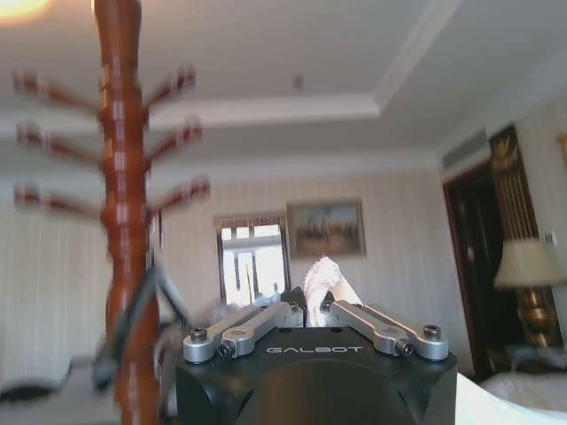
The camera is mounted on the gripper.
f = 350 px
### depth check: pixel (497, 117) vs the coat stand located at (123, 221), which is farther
Pixel (497, 117).

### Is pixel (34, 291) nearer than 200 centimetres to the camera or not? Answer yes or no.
No.

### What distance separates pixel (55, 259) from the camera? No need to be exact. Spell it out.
Three hundred forty-seven centimetres.

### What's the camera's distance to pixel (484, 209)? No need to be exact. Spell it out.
Three hundred fifty-five centimetres.

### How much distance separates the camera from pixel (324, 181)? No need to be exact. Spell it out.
Three hundred eighty-four centimetres.

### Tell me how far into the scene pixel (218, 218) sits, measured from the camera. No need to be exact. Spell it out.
Three hundred sixty-six centimetres.

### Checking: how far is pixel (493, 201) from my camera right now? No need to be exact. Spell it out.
Three hundred forty-four centimetres.

